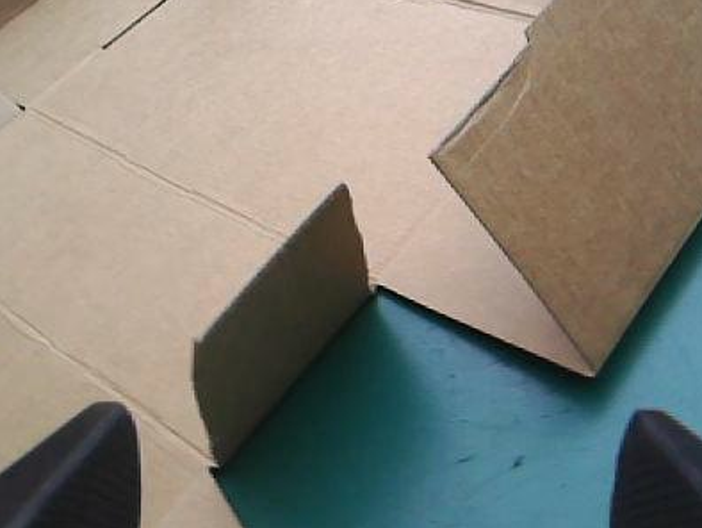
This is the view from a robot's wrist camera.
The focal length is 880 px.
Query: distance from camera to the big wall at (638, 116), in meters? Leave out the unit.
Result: 0.308
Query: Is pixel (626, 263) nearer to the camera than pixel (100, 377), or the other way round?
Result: pixel (626, 263)
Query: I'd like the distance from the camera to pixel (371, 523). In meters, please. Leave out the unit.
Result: 0.300
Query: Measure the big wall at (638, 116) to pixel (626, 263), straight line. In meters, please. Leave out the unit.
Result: 0.052
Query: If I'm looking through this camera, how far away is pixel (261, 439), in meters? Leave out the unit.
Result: 0.332
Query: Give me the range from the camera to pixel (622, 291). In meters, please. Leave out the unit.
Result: 0.308
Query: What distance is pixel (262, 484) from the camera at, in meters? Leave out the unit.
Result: 0.320
